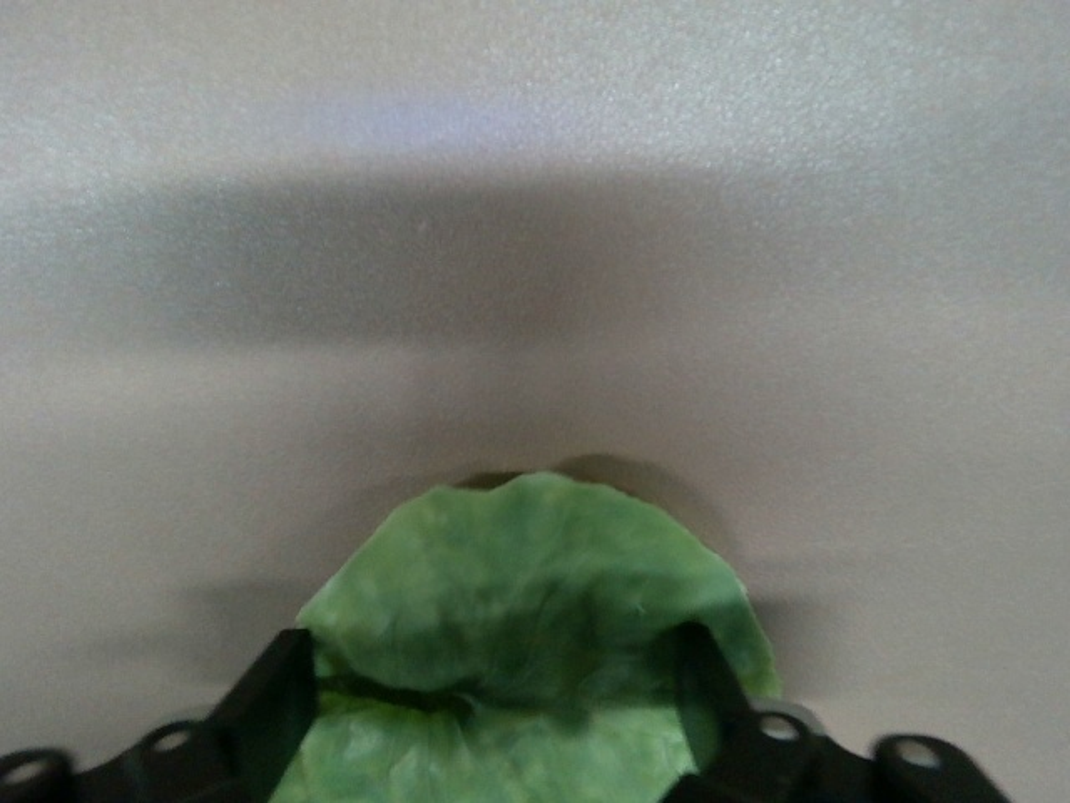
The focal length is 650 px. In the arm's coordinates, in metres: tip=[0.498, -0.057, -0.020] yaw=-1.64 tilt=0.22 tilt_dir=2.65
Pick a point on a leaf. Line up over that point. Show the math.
Leaf: at (534, 663)
Spot straight below the gripper: (496, 639)
Gap right in the image ~ 0.012 m
Gap up in the image ~ 0.013 m (as if seen from straight overhead; perspective puts the point's pixel below the landing spot)
Image right, in the arm's axes = (cos(yaw), sin(yaw)) = (cos(-1.64), sin(-1.64)) = (-0.069, -0.998)
Image up, in the arm's axes = (-sin(yaw), cos(yaw)) = (0.998, -0.069)
Move = gap right * image right + gap up * image up = 0.012 * (-0.069, -0.998) + 0.013 * (0.998, -0.069) = (0.012, -0.013) m
Target = tip + move = (0.498, -0.057) + (0.012, -0.013) = (0.510, -0.070) m
Length of the move = sqrt(0.012**2 + (-0.013)**2) = 0.018 m
Lined up before moving (within 0.02 m)? 0.018 < 0.02, so yes
